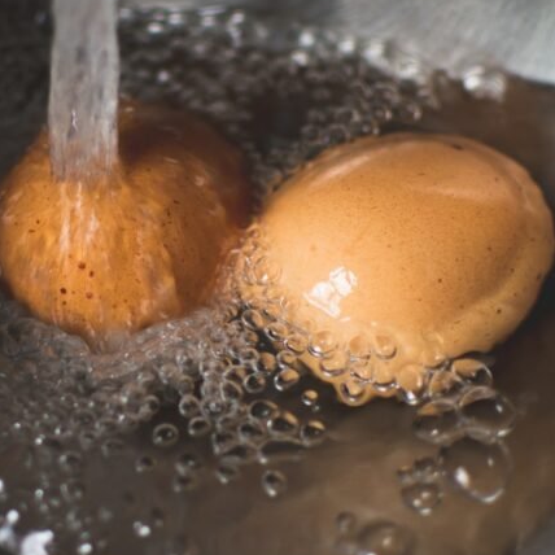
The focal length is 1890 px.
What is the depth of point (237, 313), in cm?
33.4
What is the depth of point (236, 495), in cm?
31.3
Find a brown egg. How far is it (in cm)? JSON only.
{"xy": [402, 256], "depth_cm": 32.7}
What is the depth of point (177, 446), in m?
0.320
